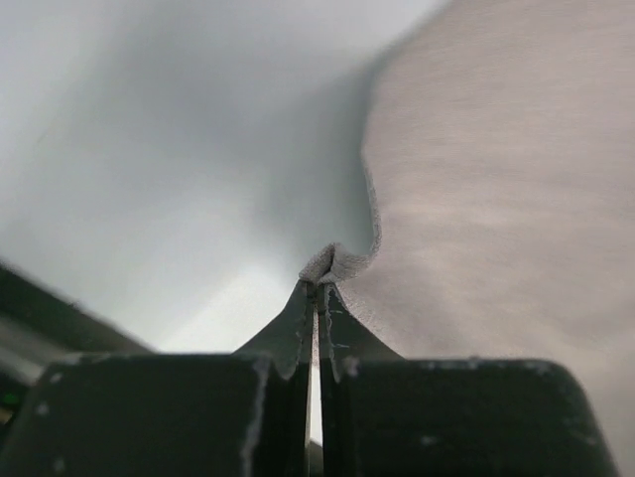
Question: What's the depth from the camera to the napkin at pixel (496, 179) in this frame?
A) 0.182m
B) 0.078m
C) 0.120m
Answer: A

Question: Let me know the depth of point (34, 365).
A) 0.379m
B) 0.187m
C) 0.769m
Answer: B

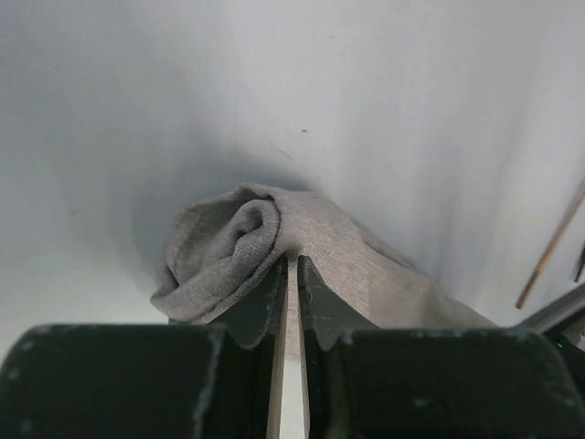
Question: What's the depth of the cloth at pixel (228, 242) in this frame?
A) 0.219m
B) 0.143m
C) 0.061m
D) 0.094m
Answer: B

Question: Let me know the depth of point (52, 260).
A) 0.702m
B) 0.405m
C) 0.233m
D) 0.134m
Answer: D

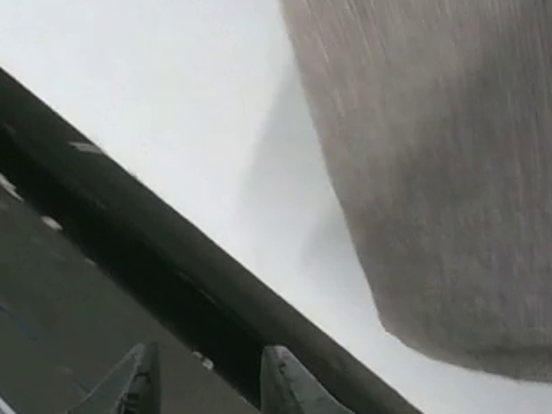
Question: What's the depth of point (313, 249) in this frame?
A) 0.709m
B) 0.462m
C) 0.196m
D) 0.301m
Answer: C

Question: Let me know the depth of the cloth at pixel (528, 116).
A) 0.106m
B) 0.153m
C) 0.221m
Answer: B

